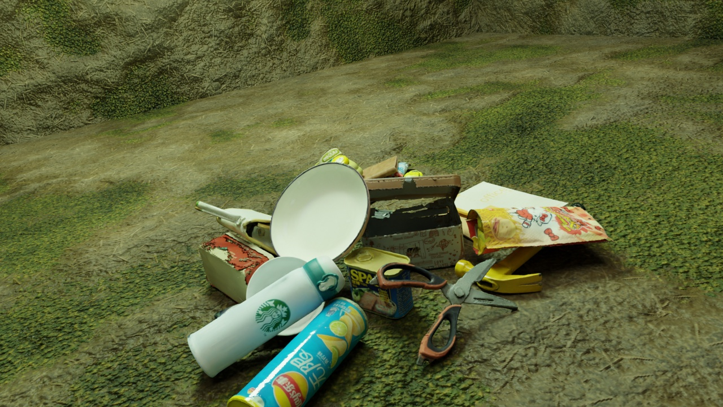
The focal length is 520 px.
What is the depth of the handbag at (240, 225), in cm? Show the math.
Edge pixels: (195, 204), (272, 242)
Physical size across the view: about 15.7 cm
Apparent size = sqrt((272 - 195)^2 + (242 - 204)^2) = 86 px
Depth = focal length * physical size / apparent size = 520 * 15.7 / 86 = 94.9 cm
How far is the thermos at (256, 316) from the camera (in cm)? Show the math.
Edge pixels: (195, 360), (336, 266)
Physical size across the view: about 23.8 cm
Apparent size = sqrt((336 - 195)^2 + (360 - 266)^2) = 169 px
Depth = focal length * physical size / apparent size = 520 * 23.8 / 169 = 73.2 cm
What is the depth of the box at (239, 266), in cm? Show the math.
Edge pixels: (200, 245), (250, 279)
Physical size across the view: about 10.3 cm
Apparent size = sqrt((250 - 200)^2 + (279 - 245)^2) = 60 px
Depth = focal length * physical size / apparent size = 520 * 10.3 / 60 = 89.3 cm
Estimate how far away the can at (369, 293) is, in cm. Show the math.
Edge pixels: (378, 249), (378, 314)
Physical size across the view: about 10.1 cm
Apparent size = 314 - 249 = 65 px
Depth = focal length * physical size / apparent size = 520 * 10.1 / 65 = 80.8 cm
